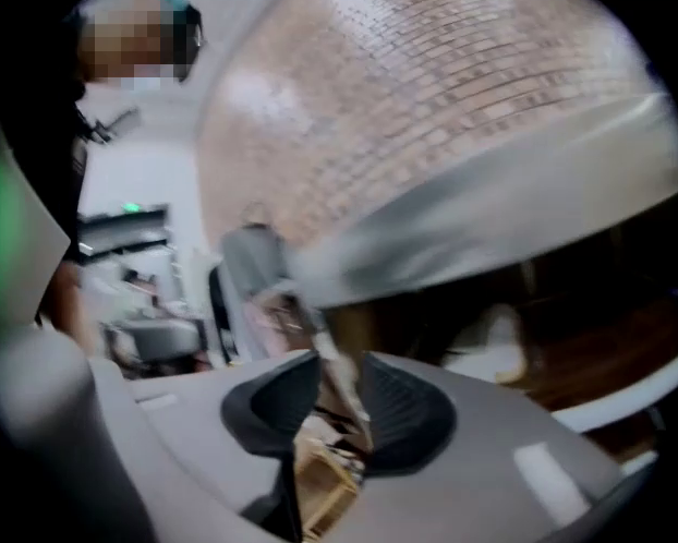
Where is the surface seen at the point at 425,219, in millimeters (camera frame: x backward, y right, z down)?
(-111, 64, -39)

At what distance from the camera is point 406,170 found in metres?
0.518

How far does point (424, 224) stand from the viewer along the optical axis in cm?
11.3

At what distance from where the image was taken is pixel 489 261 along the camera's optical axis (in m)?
0.088

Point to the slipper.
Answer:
(486, 344)

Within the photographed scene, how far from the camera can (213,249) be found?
7.088 ft

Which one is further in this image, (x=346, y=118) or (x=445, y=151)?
(x=346, y=118)

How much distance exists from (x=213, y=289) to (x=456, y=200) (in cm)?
113.1

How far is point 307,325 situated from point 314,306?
0.091 metres

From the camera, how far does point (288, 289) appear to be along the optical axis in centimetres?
27.8

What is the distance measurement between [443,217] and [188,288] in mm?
3099

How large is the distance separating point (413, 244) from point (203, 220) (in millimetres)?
3388

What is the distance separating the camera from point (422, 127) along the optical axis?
17.26 inches

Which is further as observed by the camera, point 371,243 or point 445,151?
point 445,151

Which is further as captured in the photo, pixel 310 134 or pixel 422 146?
pixel 310 134

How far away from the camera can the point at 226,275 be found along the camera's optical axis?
54.9cm

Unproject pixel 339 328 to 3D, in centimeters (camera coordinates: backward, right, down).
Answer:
(-23.4, 0.1, 8.4)

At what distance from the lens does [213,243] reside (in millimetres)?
2112
